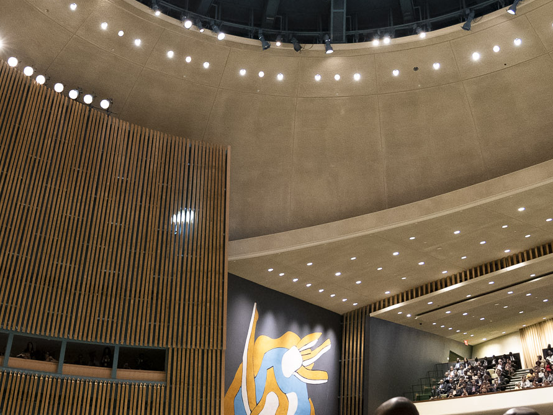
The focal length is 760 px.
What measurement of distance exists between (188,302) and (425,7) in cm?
793

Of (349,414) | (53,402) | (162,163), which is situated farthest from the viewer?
(349,414)

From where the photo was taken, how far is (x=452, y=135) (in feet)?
58.6

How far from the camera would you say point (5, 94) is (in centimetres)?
1396

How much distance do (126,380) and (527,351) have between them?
16053 millimetres

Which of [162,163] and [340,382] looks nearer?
[162,163]

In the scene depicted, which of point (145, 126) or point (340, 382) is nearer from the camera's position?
point (145, 126)

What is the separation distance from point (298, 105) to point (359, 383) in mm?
7612

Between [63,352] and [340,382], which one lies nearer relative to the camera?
[63,352]

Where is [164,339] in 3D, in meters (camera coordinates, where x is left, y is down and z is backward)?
(2.29, 2.70, -15.37)

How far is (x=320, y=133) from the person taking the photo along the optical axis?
713 inches

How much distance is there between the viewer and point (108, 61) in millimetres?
16053

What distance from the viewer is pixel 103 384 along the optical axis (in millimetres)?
14492

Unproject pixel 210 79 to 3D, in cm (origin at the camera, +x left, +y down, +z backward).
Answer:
(150, -283, -1692)

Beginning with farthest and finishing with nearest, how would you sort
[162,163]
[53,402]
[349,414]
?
[349,414] → [162,163] → [53,402]

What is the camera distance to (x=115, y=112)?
1684 centimetres

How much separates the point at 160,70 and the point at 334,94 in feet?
13.0

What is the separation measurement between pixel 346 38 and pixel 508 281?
8468 mm

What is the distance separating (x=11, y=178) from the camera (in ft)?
45.5

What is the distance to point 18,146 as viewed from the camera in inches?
554

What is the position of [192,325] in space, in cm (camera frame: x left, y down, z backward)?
(175, 246, -1569)

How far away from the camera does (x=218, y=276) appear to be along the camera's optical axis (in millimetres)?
16233

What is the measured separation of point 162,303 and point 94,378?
83.1 inches
